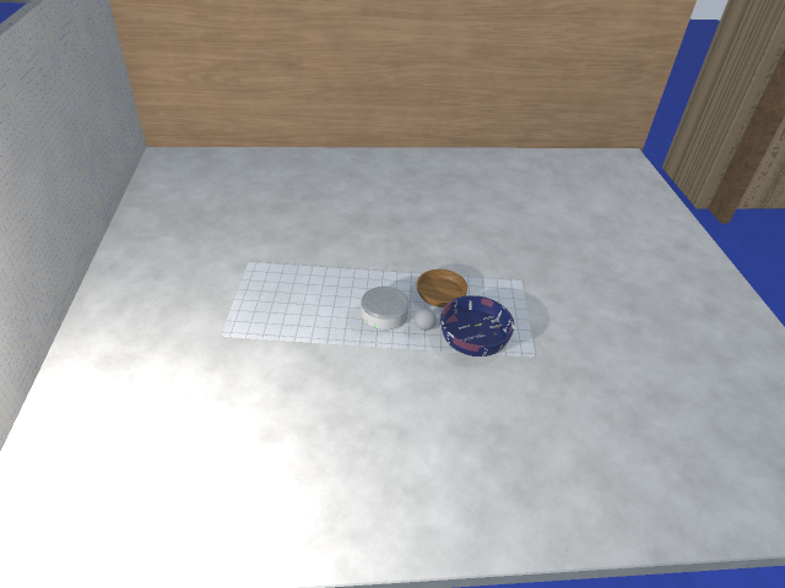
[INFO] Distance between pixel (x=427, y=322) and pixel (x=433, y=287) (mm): 128
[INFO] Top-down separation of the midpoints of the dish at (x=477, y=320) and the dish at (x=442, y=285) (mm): 116
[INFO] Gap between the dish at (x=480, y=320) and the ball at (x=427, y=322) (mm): 7
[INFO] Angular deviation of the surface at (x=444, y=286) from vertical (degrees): 89
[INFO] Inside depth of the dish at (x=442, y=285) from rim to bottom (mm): 16
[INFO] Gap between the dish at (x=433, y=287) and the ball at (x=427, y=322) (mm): 33
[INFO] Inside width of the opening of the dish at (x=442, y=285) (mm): 90
